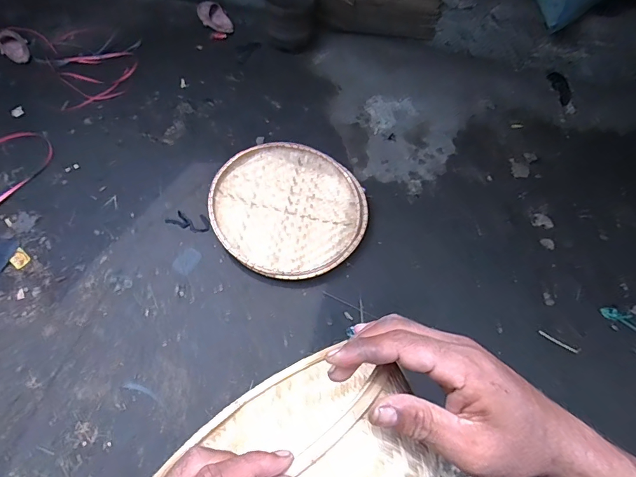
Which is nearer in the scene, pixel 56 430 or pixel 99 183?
pixel 56 430

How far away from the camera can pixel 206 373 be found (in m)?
1.27

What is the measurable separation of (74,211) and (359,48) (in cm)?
137.5

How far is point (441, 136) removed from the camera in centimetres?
171.3

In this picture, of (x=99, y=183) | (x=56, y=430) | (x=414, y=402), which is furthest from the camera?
(x=99, y=183)

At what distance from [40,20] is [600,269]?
271.9 centimetres

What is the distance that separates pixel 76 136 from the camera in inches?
63.06

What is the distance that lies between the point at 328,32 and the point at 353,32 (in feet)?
0.36

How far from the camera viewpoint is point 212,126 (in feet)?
5.49

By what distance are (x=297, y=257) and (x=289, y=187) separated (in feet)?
0.98

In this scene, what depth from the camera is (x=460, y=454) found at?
0.25 m

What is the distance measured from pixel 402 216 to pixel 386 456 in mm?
1323

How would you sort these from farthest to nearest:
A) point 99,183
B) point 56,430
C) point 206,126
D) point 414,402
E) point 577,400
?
point 206,126, point 99,183, point 577,400, point 56,430, point 414,402

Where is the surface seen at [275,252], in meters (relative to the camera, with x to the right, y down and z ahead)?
(-0.159, 0.051, 1.423)

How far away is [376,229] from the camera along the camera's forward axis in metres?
1.51

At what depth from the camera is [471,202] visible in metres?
1.59

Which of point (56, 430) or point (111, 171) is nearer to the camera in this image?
point (56, 430)

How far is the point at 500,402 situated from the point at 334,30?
182.7cm

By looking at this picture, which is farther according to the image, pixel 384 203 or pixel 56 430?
pixel 384 203

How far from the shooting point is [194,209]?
4.889 ft

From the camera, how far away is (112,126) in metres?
1.64

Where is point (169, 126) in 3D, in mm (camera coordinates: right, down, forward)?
(-646, -488, 1661)

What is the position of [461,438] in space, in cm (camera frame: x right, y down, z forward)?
(8.5, 12.0, 24.8)
